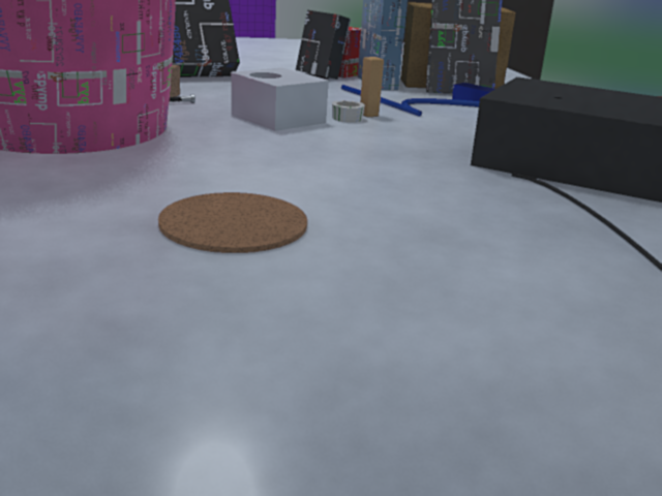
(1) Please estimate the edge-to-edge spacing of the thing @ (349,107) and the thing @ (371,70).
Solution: 0.2 inches
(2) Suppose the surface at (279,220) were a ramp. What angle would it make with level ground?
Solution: 0°
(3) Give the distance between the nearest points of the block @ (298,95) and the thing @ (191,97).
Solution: 2.2 inches
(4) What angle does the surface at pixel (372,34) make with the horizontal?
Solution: 90°
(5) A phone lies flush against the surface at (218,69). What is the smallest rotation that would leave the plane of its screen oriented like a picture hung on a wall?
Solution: 52°
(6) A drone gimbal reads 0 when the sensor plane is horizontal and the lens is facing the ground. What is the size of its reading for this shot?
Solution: 66°
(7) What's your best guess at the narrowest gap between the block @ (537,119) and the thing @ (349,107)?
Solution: 5.5 inches
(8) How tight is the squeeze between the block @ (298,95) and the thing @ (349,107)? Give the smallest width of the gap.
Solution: 0.6 inches
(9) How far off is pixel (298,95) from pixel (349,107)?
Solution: 2.4 inches
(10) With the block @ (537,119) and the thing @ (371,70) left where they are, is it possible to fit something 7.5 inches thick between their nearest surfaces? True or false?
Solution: false
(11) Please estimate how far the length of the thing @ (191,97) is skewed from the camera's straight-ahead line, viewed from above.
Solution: 66°
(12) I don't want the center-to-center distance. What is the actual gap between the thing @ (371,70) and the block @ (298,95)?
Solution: 2.1 inches
